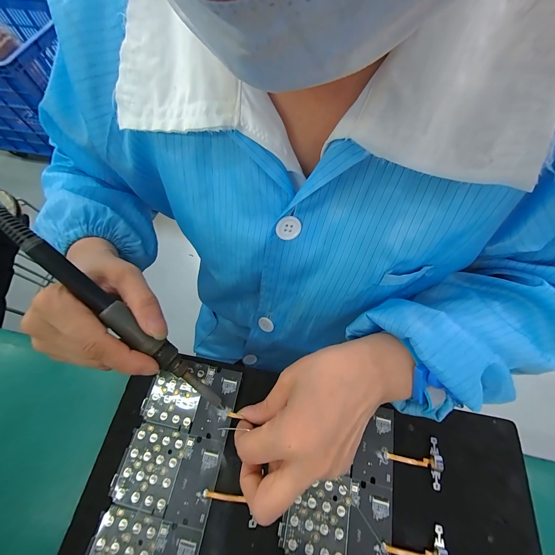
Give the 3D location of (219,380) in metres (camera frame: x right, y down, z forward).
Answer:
(-0.054, 0.095, 0.227)

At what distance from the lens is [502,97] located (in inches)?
4.69

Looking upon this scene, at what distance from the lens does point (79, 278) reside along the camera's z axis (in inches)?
6.47

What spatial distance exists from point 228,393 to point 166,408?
55 millimetres

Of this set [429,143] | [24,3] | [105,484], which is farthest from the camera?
[24,3]

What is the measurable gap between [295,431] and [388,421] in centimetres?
10.9

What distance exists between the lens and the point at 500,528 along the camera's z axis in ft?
0.604

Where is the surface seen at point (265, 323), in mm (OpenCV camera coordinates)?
(-15, 54, 293)

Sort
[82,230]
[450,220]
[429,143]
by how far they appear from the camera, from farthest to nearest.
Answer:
[82,230]
[450,220]
[429,143]

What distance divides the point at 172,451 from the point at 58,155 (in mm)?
332

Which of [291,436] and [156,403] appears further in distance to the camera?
[156,403]

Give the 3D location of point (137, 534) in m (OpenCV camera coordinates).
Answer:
(-0.103, 0.188, 0.182)

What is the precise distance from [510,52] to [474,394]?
0.602 feet

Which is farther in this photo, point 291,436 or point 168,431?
point 168,431

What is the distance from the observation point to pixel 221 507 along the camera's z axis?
18.8cm

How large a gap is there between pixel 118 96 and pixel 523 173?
0.239 metres

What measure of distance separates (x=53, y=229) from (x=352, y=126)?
0.277m

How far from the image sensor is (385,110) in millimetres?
129

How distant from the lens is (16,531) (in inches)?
13.28

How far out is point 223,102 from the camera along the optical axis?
14.4 centimetres

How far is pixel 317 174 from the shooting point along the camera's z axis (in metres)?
0.160

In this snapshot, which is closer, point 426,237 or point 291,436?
point 291,436

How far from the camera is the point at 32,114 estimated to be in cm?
102.1
